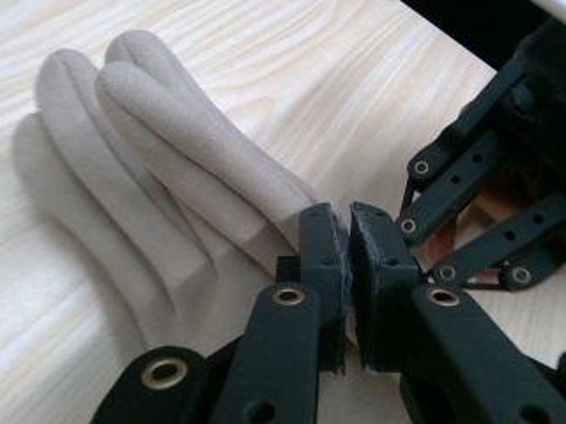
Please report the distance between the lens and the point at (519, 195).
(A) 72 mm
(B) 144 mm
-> (B)
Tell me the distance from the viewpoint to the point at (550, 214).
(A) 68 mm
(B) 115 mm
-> (B)
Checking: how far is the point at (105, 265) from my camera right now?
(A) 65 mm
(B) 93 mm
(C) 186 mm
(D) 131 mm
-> (D)
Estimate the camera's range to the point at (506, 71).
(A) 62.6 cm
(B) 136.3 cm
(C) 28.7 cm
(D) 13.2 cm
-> (D)
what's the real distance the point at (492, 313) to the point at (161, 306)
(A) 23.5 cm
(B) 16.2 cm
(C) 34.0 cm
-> (B)
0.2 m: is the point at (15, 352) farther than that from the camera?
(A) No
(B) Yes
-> (A)
